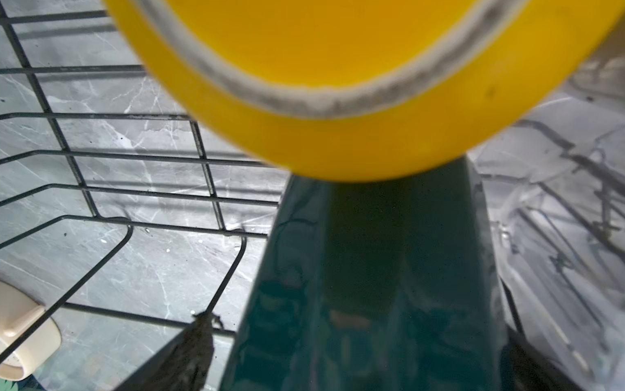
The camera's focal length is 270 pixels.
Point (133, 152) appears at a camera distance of twenty-two centimetres.
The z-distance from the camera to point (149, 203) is twenty-four centimetres.
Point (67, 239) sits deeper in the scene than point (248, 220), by seven centimetres.
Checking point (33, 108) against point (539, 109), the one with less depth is point (539, 109).
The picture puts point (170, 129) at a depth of twenty centimetres.
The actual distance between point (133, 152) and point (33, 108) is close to eight centimetres.
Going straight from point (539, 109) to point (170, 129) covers twenty-three centimetres.
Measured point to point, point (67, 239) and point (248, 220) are nineteen centimetres apart.
